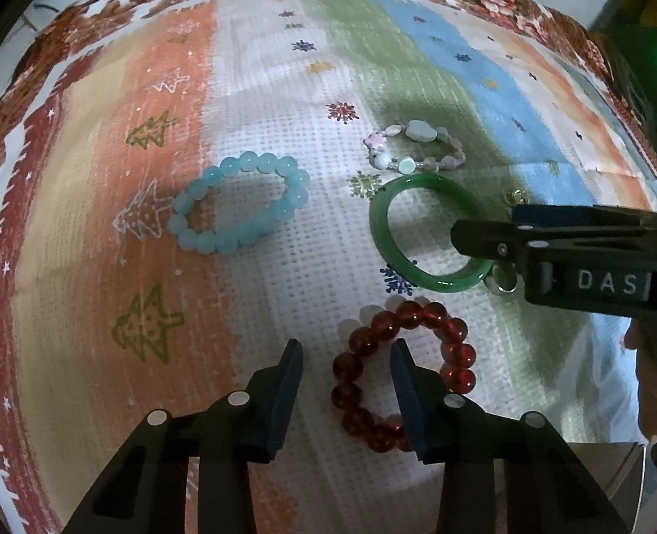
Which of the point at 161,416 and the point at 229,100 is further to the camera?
the point at 229,100

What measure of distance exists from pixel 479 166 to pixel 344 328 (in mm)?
151

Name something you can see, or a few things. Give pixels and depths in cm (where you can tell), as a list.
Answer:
- red bead bracelet [363,342]
- striped cloth [260,129]: 15.9 cm
- pastel charm bracelet [413,150]
- green bangle [427,233]
- pale blue bead bracelet [239,202]

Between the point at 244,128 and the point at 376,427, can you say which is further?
the point at 244,128

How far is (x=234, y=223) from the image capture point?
13.7cm

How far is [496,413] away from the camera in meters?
0.117

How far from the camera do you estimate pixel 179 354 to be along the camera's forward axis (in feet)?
0.365

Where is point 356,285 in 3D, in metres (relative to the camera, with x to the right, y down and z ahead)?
(0.013, 0.009, 0.133)

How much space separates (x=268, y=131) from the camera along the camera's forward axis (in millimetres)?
159

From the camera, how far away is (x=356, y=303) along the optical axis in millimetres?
130

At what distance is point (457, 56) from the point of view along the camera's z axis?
237 mm

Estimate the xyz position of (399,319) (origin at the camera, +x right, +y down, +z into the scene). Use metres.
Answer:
(0.032, 0.024, 0.124)

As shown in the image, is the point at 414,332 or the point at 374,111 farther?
the point at 374,111

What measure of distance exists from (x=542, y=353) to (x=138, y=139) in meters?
0.306

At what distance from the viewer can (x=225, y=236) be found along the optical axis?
13.4 cm

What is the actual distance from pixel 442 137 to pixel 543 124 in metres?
0.180

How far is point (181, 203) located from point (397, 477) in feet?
0.587

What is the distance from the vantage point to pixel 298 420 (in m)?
0.108
